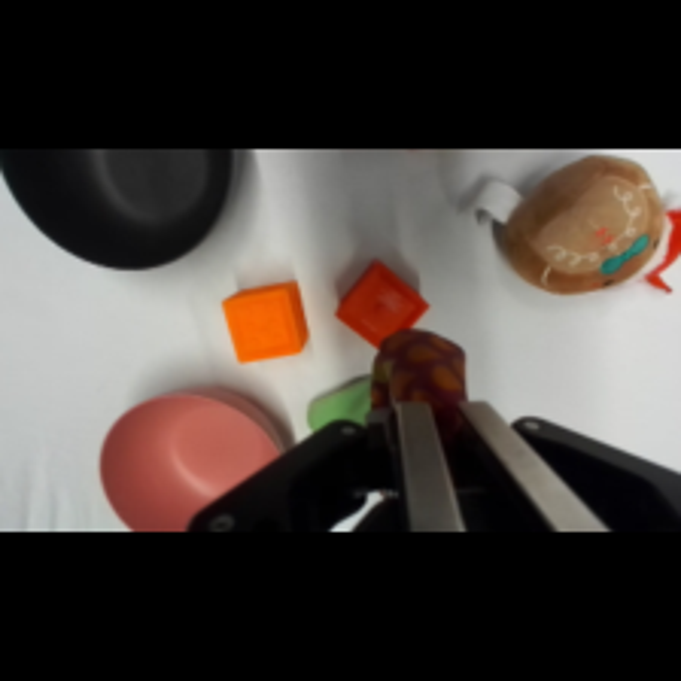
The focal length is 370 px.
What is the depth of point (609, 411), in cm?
36.3
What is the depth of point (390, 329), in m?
0.300
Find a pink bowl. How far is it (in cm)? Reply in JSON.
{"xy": [171, 457], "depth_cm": 39.1}
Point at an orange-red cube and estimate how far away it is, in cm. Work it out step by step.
Pixel: (269, 323)
Opposite edges: (259, 291), (273, 356)
Span in pixels = √((273 − 259)² + (356 − 291)²) = 66 px
Real span ≈ 5.6 cm
Depth = focal length × real span / span in pixels = 370 × 5.6 / 66 = 31.4 cm
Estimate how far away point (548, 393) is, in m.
0.361
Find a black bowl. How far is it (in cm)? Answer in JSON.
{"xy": [120, 208], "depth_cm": 32.7}
